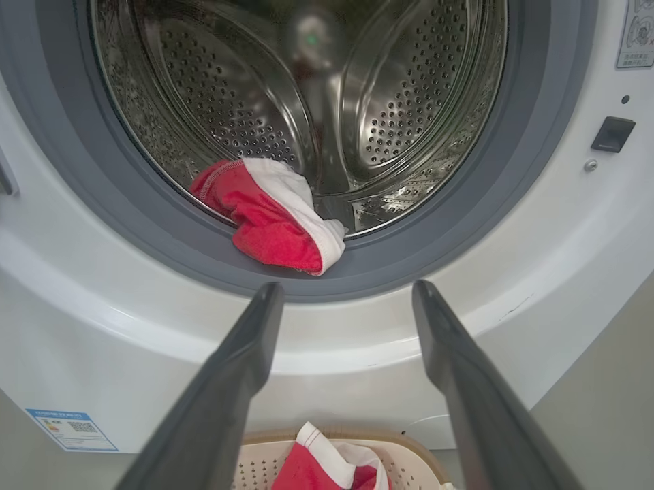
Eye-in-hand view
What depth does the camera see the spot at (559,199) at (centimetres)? Roughly 23.4 cm.
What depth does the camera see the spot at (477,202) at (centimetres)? Roughly 23.8 cm.
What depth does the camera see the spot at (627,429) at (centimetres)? Roughly 51.7 cm.
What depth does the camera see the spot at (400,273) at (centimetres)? Roughly 27.5 cm.
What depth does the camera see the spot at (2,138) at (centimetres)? Roughly 20.2 cm.
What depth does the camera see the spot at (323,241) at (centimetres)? Roughly 28.0 cm.
